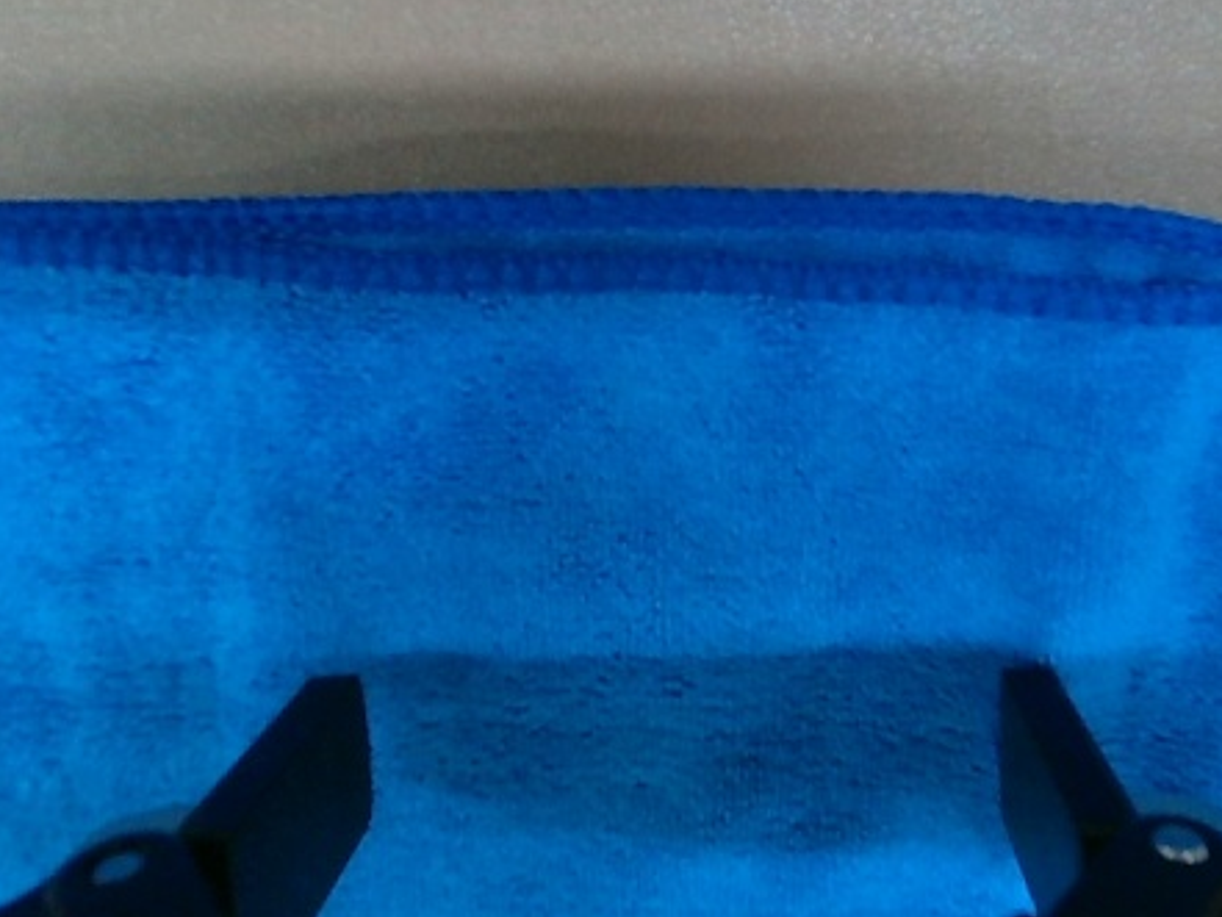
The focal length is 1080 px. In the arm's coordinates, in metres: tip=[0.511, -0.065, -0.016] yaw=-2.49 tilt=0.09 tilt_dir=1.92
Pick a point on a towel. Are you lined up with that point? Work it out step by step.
Towel: at (677, 500)
Going straight down, the gripper lands at: (684, 693)
Offset right in the picture ≈ 0.001 m
Offset up in the picture ≈ 0.038 m
Picture right, in the arm's axes = (cos(yaw), sin(yaw)) = (cos(-2.49), sin(-2.49)) = (-0.795, -0.606)
Picture up, in the arm's axes = (-sin(yaw), cos(yaw)) = (0.606, -0.795)
Move = offset right · picture right + offset up · picture up = 0.001 · (-0.795, -0.606) + 0.038 · (0.606, -0.795) = (0.022, -0.031) m
Target = tip + move = (0.511, -0.065) + (0.022, -0.031) = (0.533, -0.096) m
Distance to move = √(0.022² + (-0.031)²) = 0.038 m
Lined up (within 0.02 m)? 0.038 ≥ 0.02, so no
